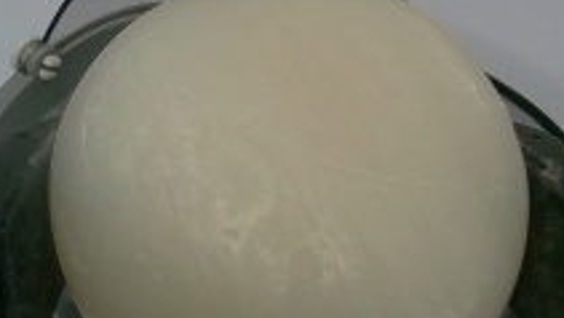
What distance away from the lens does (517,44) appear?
180mm

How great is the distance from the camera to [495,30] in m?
0.18

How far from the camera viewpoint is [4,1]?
0.20 metres

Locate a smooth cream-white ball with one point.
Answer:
(284, 207)

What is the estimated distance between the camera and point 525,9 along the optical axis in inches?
7.27

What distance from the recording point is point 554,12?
183 millimetres
